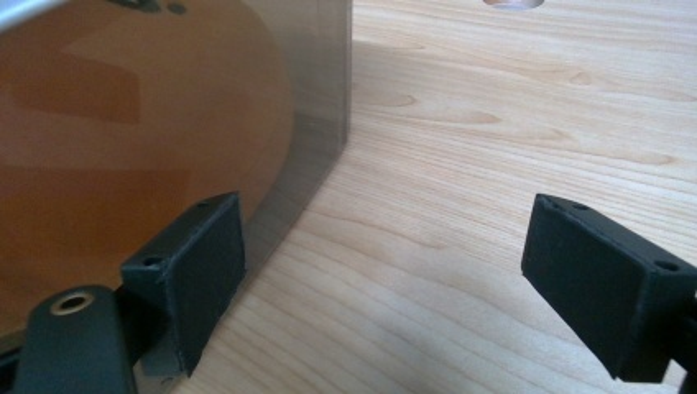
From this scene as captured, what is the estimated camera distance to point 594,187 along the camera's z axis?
168 mm

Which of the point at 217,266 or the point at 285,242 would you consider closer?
the point at 217,266

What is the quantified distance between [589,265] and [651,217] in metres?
0.12

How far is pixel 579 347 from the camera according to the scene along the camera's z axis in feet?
0.41

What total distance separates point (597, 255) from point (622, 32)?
0.26 metres

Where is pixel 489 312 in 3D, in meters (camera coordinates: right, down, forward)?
(0.054, 0.044, 0.135)

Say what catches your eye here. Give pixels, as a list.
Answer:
- box wall [165, 105]

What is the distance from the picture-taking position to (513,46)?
0.25 metres

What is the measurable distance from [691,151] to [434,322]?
0.16m

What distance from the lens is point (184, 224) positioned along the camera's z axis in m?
0.08

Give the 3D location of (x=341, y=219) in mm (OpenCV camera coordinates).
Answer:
(-3, 10, 169)

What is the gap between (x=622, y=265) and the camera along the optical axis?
6.7 centimetres

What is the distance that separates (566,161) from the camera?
180 mm

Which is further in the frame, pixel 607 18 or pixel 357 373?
pixel 607 18

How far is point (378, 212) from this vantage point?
0.17 metres

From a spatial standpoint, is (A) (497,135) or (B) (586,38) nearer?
(A) (497,135)

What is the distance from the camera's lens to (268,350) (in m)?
0.13

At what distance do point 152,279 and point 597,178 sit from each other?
0.629ft
